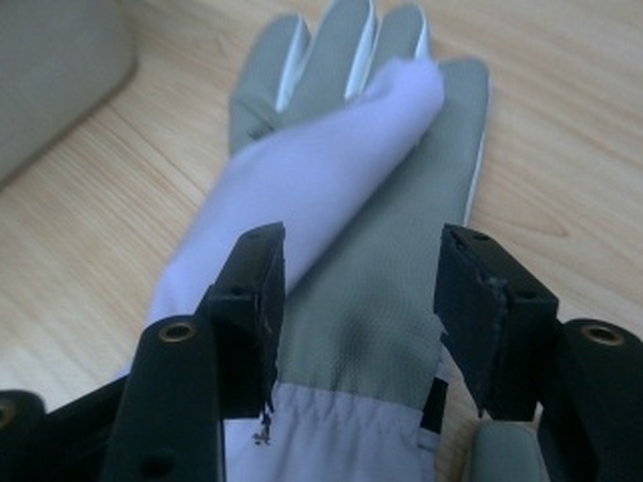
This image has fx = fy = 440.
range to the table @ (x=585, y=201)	18 centimetres
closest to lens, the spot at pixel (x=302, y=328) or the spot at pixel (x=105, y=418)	the spot at pixel (x=105, y=418)
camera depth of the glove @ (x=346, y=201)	15 centimetres
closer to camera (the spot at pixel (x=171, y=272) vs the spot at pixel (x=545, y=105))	the spot at pixel (x=171, y=272)
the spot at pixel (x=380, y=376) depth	13 centimetres
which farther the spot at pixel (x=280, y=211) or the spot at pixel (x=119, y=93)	the spot at pixel (x=119, y=93)
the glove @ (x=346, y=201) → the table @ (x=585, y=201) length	11 centimetres
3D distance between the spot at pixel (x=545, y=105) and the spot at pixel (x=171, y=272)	18 centimetres
